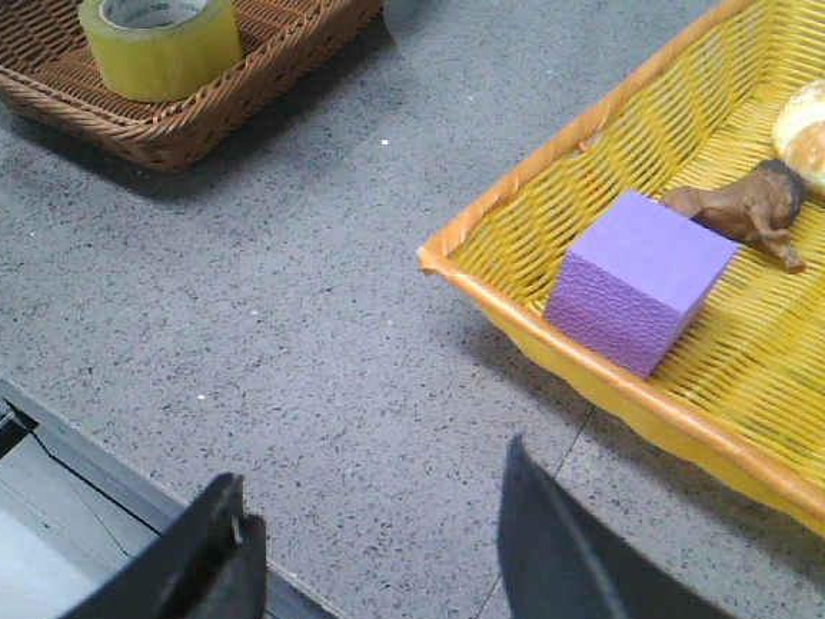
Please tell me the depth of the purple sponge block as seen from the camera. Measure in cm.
Roughly 32.1 cm.
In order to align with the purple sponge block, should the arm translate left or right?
Should be right.
